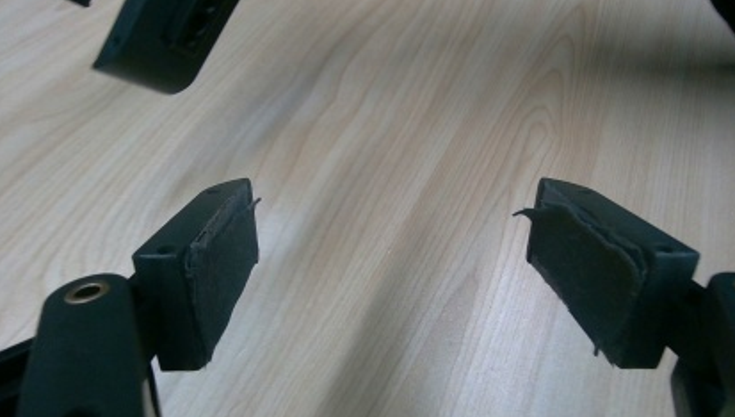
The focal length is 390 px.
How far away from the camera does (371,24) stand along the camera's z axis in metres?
0.26

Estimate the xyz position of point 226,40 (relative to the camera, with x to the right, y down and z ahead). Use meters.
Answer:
(-0.088, -0.105, 0.240)

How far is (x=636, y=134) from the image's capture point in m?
0.22

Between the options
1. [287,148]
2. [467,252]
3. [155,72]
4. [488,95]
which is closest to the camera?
[155,72]

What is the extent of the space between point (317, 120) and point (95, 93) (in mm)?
124

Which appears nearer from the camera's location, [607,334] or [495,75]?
[607,334]

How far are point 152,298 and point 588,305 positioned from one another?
0.291ft

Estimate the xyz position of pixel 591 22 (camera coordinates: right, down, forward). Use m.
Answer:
(0.160, -0.133, 0.274)

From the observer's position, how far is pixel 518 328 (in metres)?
0.16

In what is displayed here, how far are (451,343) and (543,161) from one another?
0.11 meters

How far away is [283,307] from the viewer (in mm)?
161

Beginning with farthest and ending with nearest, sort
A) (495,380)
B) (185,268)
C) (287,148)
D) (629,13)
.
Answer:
(629,13) > (287,148) > (495,380) > (185,268)

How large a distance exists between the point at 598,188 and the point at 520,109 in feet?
0.20

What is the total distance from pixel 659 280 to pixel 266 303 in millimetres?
135

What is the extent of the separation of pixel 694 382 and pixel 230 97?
22.1 cm

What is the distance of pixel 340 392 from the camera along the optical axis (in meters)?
0.15

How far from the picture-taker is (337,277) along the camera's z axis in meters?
0.17

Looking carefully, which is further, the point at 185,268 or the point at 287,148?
the point at 287,148

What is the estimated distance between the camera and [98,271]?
0.536 feet

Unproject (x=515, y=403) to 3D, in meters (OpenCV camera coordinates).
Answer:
(0.057, 0.075, 0.148)

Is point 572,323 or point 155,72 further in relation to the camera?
point 572,323

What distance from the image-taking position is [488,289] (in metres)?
0.17

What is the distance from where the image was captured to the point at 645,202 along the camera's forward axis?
19.9 cm
